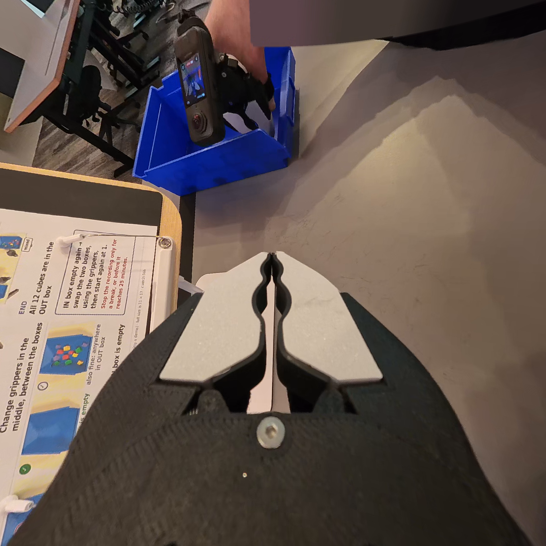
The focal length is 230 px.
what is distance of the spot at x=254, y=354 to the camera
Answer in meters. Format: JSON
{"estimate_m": 0.07}

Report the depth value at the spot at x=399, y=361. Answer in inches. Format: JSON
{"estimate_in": 3}

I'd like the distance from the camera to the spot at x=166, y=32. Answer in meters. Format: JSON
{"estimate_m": 2.57}

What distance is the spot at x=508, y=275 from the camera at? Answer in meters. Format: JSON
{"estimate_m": 0.24}

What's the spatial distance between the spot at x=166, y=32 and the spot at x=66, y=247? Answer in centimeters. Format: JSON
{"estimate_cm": 369}

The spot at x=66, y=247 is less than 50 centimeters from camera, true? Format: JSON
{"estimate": true}

